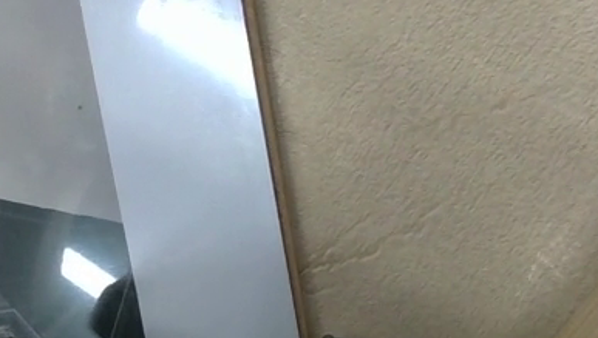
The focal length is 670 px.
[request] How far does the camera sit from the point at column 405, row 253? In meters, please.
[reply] 0.146 meters
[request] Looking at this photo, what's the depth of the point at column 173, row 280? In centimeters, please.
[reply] 15.1 centimeters
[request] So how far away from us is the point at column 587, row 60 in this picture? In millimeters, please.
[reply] 139 millimeters
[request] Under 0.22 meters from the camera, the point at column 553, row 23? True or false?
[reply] true
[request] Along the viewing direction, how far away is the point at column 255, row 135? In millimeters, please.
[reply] 146 millimeters
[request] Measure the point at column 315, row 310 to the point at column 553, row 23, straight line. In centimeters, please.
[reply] 7.3 centimeters
